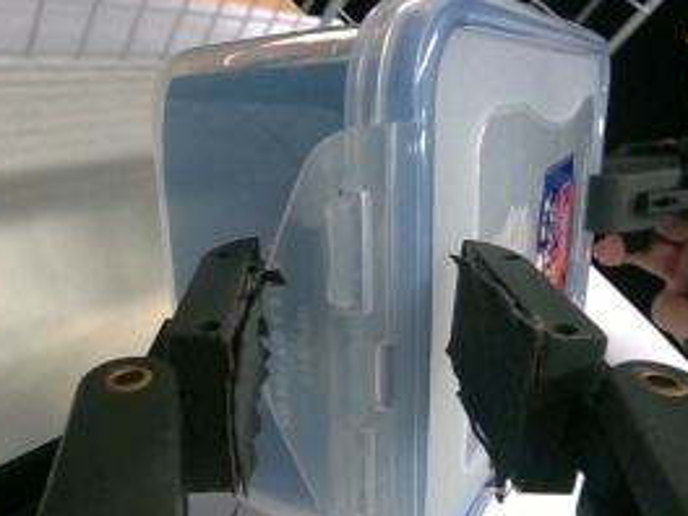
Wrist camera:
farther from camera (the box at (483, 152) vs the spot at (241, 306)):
The box at (483, 152).
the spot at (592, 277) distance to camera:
48.6 centimeters.
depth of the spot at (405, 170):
9.1 centimeters.
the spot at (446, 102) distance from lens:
10.3 centimeters.
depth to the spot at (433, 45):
9.2 centimeters.
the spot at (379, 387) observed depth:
9.9 centimeters.
